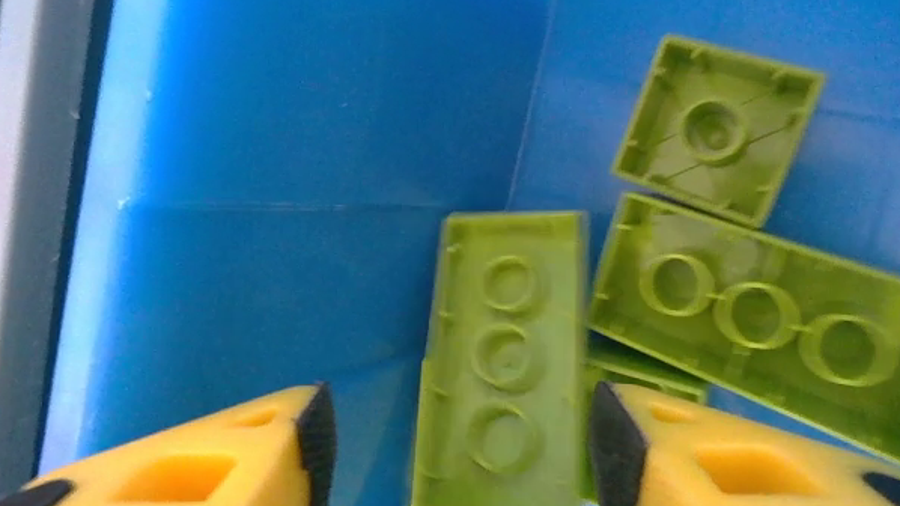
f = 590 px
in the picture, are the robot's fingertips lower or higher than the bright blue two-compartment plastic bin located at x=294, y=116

Lower.

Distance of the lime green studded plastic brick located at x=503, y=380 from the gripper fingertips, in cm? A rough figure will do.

~3 cm.

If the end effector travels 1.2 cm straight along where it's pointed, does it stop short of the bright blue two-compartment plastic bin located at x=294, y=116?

Yep.

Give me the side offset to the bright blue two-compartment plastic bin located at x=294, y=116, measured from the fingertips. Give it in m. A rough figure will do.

0.03 m to the left.

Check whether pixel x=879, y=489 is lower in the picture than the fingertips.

Yep.

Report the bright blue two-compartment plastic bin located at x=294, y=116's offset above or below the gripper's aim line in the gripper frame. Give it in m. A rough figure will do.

0.04 m up.

